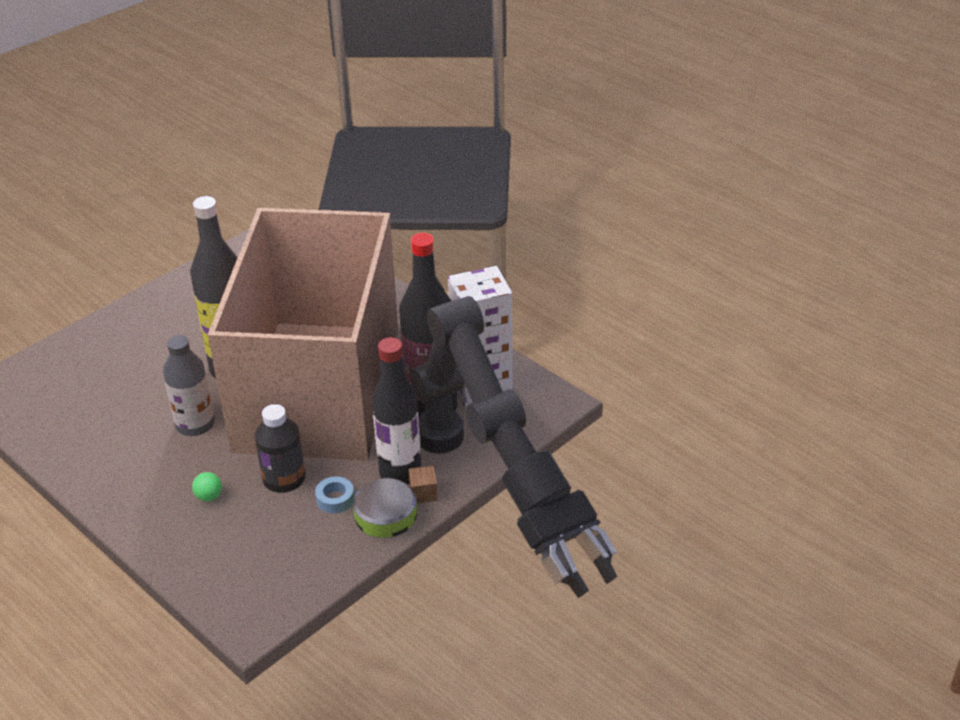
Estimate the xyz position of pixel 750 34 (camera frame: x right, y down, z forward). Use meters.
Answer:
(0.938, -1.129, 4.773)

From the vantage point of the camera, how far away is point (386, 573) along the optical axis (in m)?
1.822

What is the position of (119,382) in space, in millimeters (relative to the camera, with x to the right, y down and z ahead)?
(-550, 34, 2100)

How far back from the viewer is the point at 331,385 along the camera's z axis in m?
1.872

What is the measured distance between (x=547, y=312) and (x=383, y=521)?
1.853 meters

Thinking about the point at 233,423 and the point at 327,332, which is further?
the point at 327,332

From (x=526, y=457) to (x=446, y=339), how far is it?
196 mm

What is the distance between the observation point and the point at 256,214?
204.8 cm

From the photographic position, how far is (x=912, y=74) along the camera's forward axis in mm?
4537

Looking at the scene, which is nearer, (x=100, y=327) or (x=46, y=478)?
(x=46, y=478)

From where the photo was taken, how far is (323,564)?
5.948 ft

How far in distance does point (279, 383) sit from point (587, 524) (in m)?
0.486

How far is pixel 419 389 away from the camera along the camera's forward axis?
6.259 ft

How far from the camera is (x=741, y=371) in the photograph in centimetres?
342.4

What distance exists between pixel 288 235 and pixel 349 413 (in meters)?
0.335

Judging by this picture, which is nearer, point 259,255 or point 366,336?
point 366,336

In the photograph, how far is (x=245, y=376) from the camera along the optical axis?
187.7cm
